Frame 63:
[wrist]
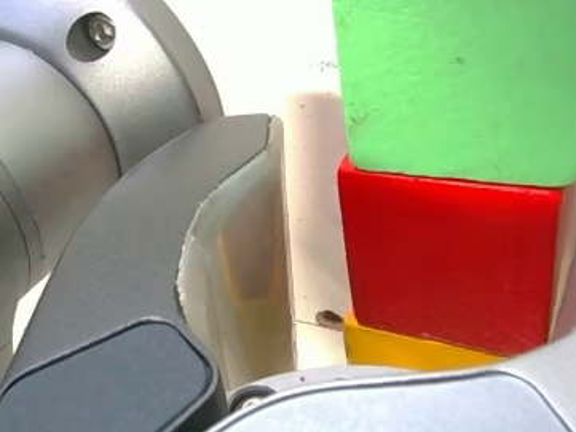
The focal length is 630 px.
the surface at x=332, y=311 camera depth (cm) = 20.3
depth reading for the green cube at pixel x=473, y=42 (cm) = 9.6
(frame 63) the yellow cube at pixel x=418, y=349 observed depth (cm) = 13.5
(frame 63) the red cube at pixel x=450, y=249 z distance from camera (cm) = 11.8
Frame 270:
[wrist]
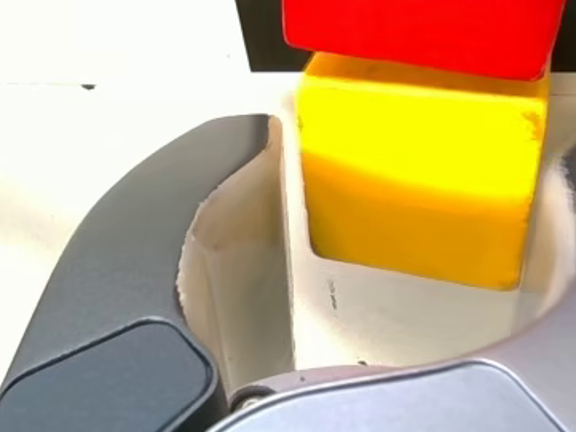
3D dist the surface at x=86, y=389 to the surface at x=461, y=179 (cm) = 6.6
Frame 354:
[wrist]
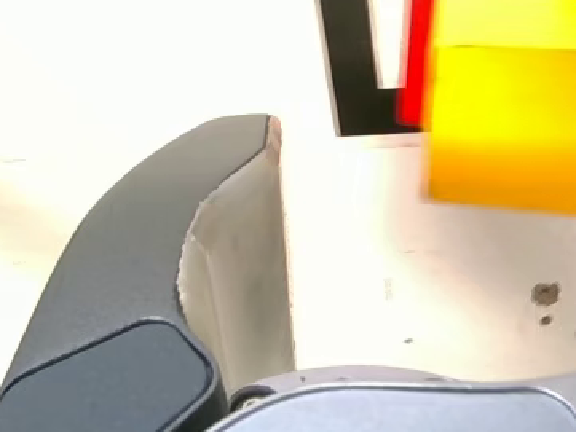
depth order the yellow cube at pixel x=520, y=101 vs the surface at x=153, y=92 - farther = surface at x=153, y=92
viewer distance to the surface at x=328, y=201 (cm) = 25.6
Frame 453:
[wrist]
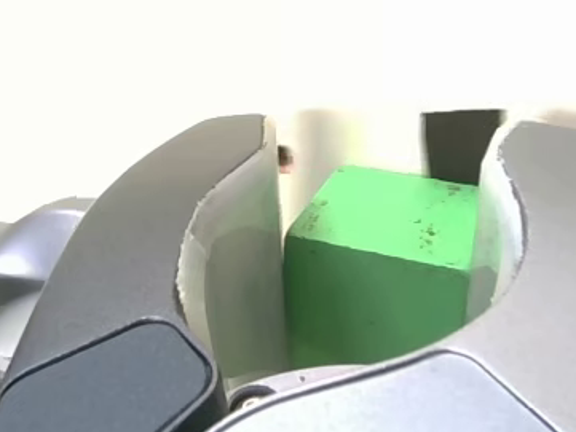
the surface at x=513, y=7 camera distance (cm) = 13.6
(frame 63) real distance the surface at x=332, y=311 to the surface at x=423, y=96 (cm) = 11.1
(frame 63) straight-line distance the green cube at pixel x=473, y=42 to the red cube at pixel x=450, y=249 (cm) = 4.0
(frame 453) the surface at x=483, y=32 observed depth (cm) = 14.0
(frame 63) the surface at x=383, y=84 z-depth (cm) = 10.6
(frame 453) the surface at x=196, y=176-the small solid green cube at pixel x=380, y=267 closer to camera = surface at x=196, y=176
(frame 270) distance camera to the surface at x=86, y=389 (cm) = 6.8
